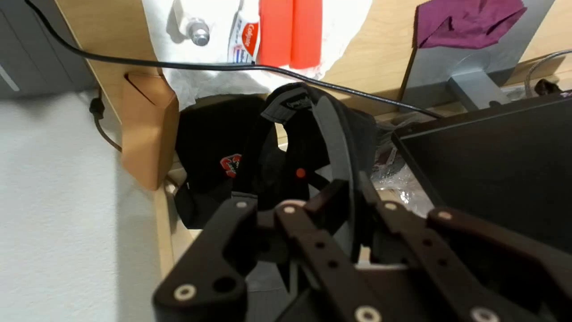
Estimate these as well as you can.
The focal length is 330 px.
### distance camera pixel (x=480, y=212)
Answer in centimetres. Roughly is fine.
36 cm from the camera.

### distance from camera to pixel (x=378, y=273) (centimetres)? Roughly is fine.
The depth is 9 cm.

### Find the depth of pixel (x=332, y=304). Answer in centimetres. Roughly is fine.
It's about 8 cm away.

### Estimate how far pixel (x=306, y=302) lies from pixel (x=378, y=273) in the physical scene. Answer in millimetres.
About 24 mm apart.

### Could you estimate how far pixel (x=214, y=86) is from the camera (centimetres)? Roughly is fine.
Depth: 45 cm.

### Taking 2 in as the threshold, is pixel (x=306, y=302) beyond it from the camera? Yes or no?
yes

